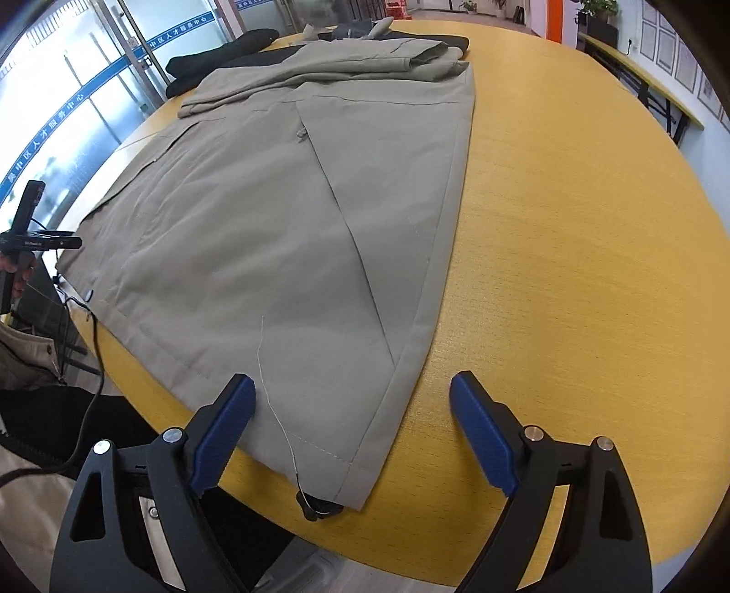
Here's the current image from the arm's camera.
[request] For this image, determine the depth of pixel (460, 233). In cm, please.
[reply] Approximately 16.8 cm
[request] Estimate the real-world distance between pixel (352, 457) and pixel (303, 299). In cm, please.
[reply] Approximately 9.1 cm
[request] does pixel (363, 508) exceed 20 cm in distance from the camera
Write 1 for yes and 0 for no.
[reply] 0
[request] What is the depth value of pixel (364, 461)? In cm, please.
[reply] Approximately 12.0 cm
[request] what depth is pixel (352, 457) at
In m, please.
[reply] Approximately 0.121 m
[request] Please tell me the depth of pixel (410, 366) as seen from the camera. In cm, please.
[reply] Approximately 13.6 cm
